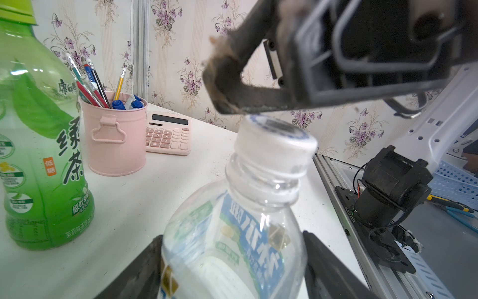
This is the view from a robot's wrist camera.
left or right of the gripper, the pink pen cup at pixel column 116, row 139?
From what I can see, left.
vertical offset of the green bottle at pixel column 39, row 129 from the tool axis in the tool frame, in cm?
You'd move 4.0 centimeters up.
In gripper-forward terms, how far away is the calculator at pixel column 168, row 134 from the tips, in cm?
33.4 centimeters or so.
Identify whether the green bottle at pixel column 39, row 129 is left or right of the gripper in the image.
The green bottle at pixel column 39, row 129? left.
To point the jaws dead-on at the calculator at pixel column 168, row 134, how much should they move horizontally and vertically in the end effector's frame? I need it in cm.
It's 17.3 centimeters left and 7.8 centimeters down.
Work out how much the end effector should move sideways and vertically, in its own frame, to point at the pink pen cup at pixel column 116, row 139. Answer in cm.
Go 19.0 centimeters left and 2.1 centimeters down.
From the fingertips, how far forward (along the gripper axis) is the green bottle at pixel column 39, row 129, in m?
0.063 meters ahead.
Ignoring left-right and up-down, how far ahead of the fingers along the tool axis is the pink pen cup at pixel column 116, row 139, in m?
0.180 meters or so.
